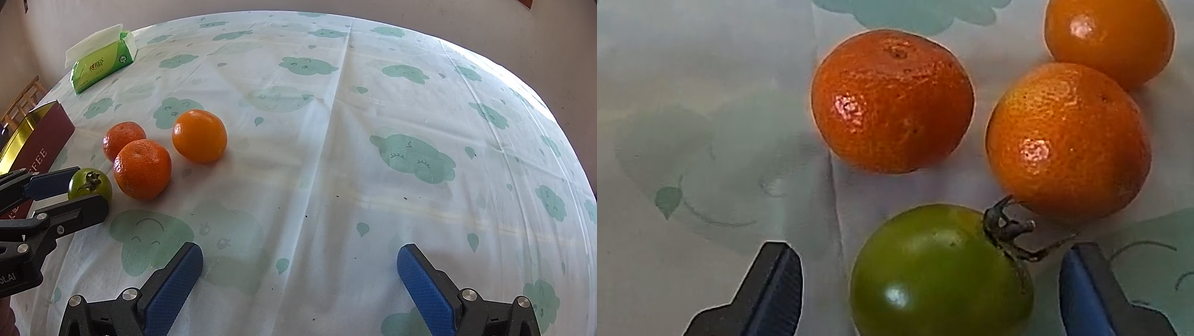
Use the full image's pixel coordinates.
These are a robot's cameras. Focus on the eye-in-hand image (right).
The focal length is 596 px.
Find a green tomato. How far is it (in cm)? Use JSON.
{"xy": [940, 291], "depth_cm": 10.3}
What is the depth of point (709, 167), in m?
0.146
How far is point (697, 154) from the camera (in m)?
0.147
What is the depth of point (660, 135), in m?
0.149
